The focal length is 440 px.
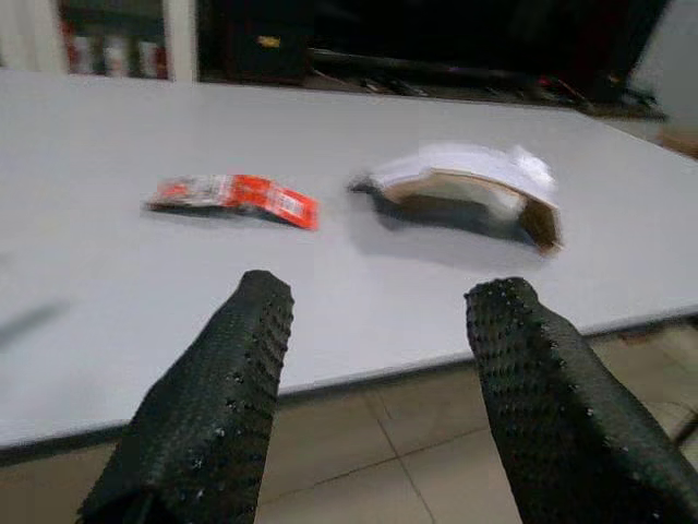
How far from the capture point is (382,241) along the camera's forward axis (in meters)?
0.402

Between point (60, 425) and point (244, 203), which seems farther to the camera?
point (244, 203)

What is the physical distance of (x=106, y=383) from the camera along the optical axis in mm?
227

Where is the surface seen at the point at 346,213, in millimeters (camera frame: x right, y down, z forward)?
(-4, -44, 435)

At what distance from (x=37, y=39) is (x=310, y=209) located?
1.026 metres

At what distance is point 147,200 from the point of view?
391 millimetres

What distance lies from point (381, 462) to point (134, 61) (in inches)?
44.48

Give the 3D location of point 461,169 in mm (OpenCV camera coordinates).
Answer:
(101, -80, 402)

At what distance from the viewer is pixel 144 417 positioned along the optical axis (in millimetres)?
60

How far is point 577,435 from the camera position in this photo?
0.061 metres

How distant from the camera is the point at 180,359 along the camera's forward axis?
6.9 cm

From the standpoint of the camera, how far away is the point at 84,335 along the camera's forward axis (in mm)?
251

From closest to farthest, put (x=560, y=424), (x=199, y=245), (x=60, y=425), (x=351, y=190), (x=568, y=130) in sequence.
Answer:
(x=560, y=424)
(x=60, y=425)
(x=199, y=245)
(x=351, y=190)
(x=568, y=130)

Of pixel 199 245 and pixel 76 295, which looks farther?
pixel 199 245

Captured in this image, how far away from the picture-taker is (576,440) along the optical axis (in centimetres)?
6.2

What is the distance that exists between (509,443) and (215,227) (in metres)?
0.328

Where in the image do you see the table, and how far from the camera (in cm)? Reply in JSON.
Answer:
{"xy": [97, 285], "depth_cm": 28.7}

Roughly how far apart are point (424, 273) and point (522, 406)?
0.968ft
